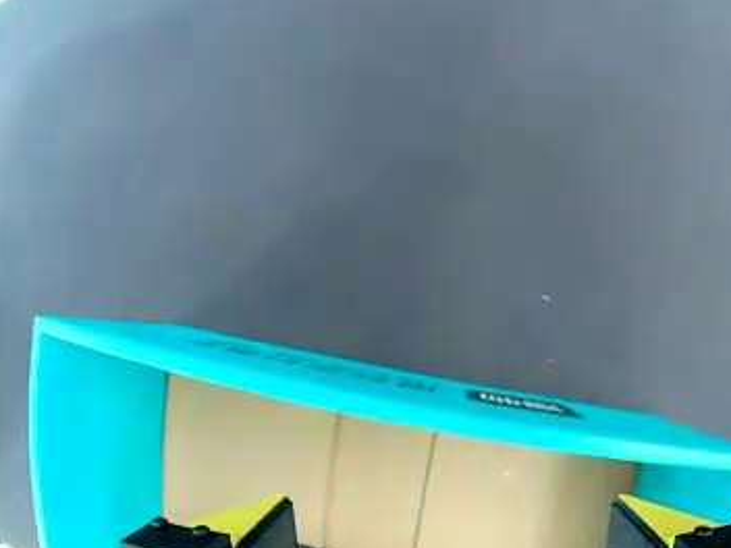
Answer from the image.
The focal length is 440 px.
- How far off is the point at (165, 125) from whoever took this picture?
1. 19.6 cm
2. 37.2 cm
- 2.
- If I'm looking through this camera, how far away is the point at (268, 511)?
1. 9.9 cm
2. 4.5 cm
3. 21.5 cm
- 1.
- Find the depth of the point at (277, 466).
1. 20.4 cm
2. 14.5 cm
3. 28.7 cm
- 3.
